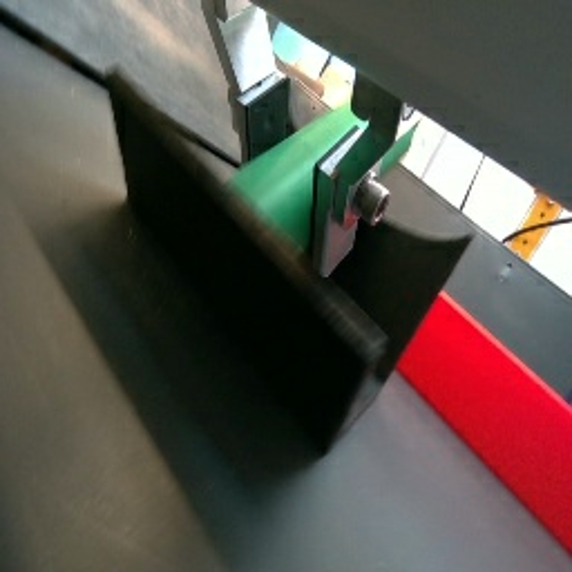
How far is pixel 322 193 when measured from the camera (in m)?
0.109

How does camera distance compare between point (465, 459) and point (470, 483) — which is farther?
point (465, 459)

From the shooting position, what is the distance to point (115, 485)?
6.2 centimetres

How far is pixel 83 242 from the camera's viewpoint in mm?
111

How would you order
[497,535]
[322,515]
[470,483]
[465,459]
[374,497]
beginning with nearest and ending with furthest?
[322,515] → [374,497] → [497,535] → [470,483] → [465,459]

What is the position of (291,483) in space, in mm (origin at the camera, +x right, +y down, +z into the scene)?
(3, 39, 92)

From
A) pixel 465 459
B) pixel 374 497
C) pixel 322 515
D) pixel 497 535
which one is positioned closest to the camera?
pixel 322 515

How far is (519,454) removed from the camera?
8.16 inches

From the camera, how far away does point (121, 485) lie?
6.3 cm

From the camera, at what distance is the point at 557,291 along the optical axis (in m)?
0.496

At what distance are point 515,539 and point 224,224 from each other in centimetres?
17.3

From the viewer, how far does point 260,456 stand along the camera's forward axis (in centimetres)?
9.2

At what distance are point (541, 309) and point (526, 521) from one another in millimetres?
403

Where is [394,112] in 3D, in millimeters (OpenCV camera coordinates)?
(30, -34, 90)

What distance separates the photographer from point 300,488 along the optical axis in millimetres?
93

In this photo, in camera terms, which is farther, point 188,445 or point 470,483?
point 470,483

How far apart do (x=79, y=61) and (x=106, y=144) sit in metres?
0.122

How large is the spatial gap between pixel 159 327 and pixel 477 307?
54.1 cm

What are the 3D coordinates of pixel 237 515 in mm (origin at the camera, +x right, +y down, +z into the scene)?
(-9, 37, 74)

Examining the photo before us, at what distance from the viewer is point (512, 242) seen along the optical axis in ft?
1.895

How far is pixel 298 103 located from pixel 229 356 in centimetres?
63.3

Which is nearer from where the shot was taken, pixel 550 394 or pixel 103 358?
pixel 103 358

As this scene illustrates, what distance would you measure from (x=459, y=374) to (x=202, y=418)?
193 millimetres
